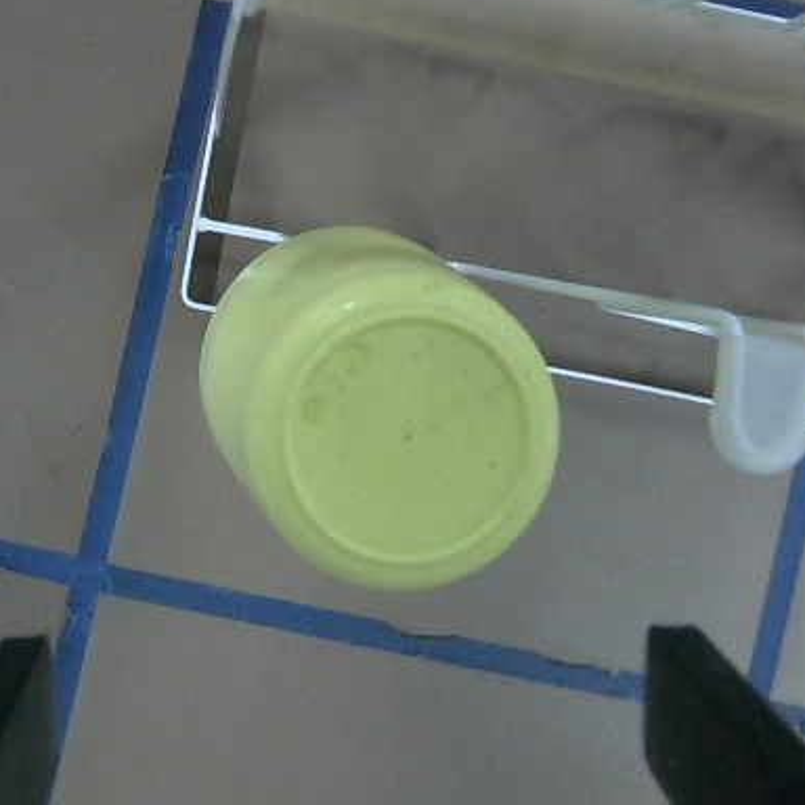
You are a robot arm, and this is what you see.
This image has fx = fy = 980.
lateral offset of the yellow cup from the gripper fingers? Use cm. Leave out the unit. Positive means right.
+0.7
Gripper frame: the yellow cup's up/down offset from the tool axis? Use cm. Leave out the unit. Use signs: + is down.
-3.9
